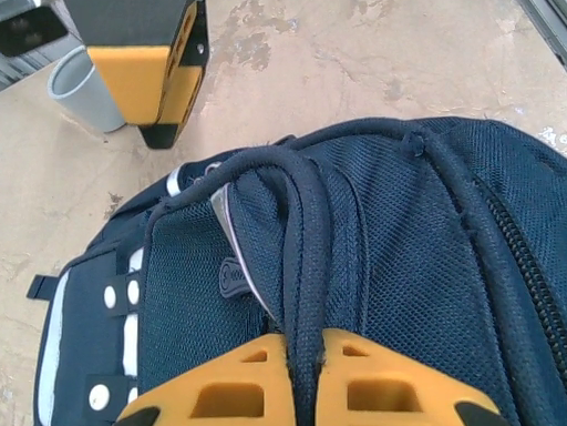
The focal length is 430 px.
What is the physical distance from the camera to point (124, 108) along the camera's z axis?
0.671 feet

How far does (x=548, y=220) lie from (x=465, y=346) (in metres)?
0.041

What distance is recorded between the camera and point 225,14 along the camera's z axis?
0.520 m

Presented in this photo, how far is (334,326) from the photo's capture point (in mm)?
94

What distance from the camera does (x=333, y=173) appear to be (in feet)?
0.375

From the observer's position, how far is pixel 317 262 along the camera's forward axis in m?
0.088

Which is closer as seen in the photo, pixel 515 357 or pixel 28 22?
pixel 515 357

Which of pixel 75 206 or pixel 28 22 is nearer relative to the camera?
pixel 28 22

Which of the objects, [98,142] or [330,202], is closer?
[330,202]

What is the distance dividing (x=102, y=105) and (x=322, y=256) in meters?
0.461

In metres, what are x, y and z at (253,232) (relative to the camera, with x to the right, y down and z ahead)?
(-0.007, 0.005, 0.107)

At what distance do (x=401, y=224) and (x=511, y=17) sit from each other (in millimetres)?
333

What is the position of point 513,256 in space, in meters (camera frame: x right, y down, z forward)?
(0.051, 0.010, 0.094)

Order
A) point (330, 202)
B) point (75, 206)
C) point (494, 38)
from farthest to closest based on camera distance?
point (75, 206)
point (494, 38)
point (330, 202)

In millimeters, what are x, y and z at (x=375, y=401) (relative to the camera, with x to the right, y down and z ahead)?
(16, 32, 74)

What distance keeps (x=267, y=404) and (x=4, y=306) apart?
50.8 centimetres

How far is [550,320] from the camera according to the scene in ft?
0.289

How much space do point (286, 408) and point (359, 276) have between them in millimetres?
43

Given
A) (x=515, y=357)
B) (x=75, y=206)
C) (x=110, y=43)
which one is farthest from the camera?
(x=75, y=206)

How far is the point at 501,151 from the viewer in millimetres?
112

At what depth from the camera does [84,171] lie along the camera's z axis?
20.16 inches

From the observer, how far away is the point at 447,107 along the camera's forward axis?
338mm

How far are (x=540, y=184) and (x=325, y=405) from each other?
0.279 feet
